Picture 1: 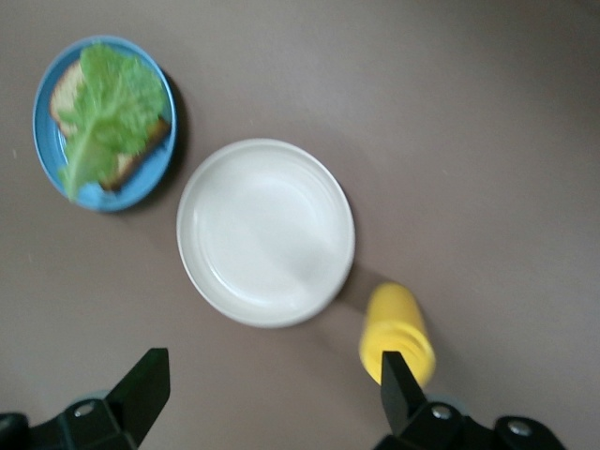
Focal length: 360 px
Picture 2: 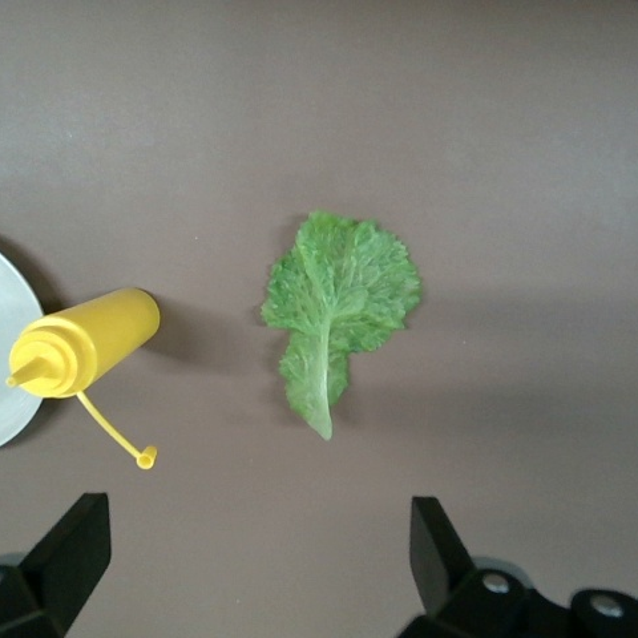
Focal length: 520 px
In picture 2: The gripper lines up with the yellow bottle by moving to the left.
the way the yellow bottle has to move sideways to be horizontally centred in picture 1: left.
